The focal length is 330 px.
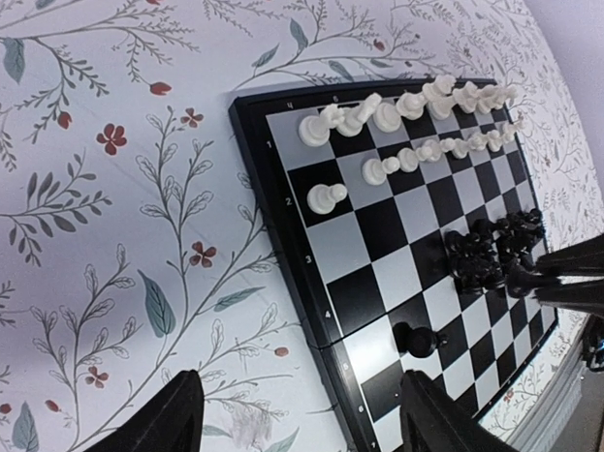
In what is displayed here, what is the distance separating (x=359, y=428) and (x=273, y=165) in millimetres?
160

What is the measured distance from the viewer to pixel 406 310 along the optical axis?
19.3cm

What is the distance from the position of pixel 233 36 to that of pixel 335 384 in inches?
8.67

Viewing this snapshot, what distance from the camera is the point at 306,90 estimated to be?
0.181m

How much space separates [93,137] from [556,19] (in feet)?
2.483

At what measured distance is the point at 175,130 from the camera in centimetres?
16.5

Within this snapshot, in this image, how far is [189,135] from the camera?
0.551 ft

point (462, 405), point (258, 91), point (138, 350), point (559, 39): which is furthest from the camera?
point (559, 39)

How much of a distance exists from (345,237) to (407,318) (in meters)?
0.067

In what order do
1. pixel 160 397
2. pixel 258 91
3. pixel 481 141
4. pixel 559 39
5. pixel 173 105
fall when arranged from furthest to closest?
1. pixel 559 39
2. pixel 481 141
3. pixel 258 91
4. pixel 173 105
5. pixel 160 397

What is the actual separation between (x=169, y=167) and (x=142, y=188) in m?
0.018

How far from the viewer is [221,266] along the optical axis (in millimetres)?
168

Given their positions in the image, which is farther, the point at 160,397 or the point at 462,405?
the point at 462,405

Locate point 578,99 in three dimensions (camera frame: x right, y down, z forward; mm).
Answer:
(528, -240, 446)

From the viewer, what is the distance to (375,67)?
230mm

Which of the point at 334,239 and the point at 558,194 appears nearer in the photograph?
the point at 334,239

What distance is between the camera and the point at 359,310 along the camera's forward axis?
0.587ft

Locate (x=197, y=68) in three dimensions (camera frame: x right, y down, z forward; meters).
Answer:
(-0.062, -0.093, 0.173)

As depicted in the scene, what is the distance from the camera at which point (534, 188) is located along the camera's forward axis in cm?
31.4

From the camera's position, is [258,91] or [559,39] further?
[559,39]

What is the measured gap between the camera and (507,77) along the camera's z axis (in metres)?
0.326

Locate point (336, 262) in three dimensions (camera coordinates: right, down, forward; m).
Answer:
(0.019, 0.020, 0.177)

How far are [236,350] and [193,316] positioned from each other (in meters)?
0.030
